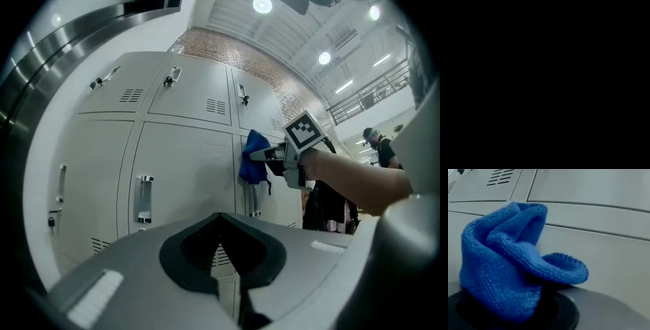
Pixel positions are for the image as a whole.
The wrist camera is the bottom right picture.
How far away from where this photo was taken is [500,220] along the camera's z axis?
0.234 ft

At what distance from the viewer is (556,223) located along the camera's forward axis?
0.121 meters

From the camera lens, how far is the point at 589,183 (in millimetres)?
121

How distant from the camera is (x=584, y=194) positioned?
0.120 metres

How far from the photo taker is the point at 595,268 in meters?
0.105

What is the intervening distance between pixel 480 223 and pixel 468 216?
0.508 ft

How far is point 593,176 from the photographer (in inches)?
4.77

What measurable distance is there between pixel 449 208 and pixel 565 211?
309 millimetres

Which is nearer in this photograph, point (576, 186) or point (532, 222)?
point (532, 222)

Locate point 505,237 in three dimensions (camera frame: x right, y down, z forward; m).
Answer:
(-0.028, -0.007, 0.064)

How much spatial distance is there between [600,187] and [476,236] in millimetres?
144

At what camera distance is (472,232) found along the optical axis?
0.183 feet

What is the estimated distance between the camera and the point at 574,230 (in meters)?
0.116

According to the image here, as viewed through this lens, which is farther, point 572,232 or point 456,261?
point 456,261

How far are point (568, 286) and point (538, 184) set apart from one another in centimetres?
13.6

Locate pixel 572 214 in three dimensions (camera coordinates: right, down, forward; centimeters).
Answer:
(2.8, -3.8, 11.9)

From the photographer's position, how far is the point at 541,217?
0.092 meters

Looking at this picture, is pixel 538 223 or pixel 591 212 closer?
pixel 538 223

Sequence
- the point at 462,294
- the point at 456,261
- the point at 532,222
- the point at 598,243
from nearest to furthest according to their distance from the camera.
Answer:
the point at 462,294, the point at 532,222, the point at 598,243, the point at 456,261

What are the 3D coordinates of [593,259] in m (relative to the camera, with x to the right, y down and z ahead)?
(0.043, 0.011, 0.107)

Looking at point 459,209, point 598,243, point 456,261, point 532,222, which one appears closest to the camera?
point 532,222

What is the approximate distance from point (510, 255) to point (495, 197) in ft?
0.488
